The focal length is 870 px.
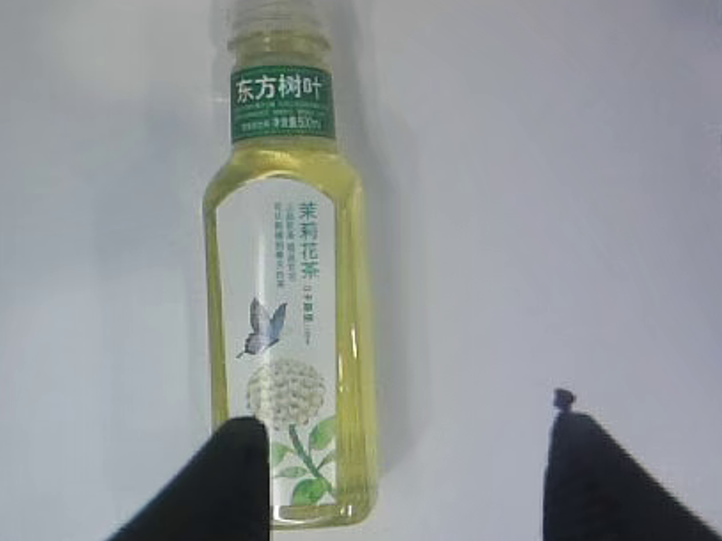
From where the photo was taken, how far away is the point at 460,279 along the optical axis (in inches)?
14.88

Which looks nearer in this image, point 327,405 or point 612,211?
point 327,405

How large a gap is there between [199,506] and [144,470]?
12.13 inches

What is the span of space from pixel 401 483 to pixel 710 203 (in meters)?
0.180

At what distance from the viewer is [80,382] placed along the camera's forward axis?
38.8cm

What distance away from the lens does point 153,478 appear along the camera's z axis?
0.385 metres

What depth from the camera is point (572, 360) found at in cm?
37.4

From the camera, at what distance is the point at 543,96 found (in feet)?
1.238

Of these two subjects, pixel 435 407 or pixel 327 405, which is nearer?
pixel 327 405

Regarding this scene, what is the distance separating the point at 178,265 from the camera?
0.386 metres

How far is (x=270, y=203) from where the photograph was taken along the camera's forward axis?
0.322 metres

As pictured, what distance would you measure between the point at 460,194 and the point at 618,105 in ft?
0.258

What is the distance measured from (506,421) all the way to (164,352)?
0.152m

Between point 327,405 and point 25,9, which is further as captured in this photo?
point 25,9

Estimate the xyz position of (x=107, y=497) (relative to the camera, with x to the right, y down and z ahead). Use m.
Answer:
(-0.109, 0.098, 0.386)

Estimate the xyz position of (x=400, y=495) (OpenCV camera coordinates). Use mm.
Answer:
(17, 97, 378)

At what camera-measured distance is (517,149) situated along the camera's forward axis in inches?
14.86

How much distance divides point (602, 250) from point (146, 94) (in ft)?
0.693

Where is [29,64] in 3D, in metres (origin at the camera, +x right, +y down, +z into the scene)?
(-0.146, -0.091, 0.392)

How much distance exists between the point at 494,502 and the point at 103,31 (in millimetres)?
267

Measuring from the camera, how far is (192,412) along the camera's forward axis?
15.13 inches
